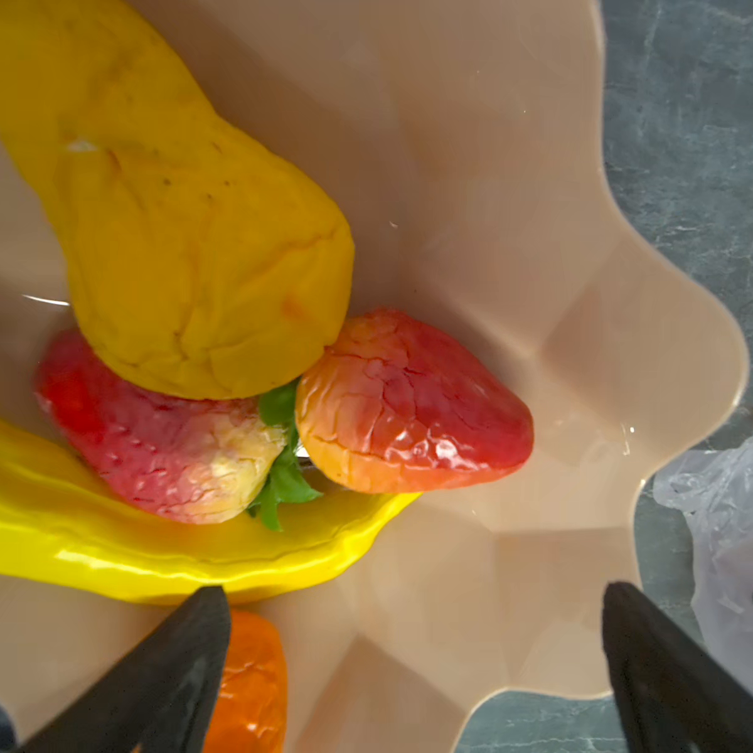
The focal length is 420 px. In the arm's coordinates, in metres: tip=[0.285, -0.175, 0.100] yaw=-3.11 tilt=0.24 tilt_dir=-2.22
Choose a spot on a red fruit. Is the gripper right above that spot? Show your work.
Red fruit: pixel (409, 419)
Going straight down, the gripper lands at: (369, 438)
Offset right in the picture ≈ 0.006 m
Offset up in the picture ≈ 0.033 m
Picture right, in the arm's axes = (cos(yaw), sin(yaw)) = (cos(-3.11), sin(-3.11)) = (-1.000, -0.032)
Picture up, in the arm's axes = (-sin(yaw), cos(yaw)) = (0.032, -1.000)
Move = offset right × picture right + offset up × picture up = 0.006 × (-1.000, -0.032) + 0.033 × (0.032, -1.000) = (-0.005, -0.033) m
Target = tip + move = (0.285, -0.175) + (-0.005, -0.033) = (0.280, -0.208) m
Length of the move = √((-0.005)² + (-0.033)²) = 0.033 m
Lined up (within 0.02 m)? 0.033 ≥ 0.02, so no
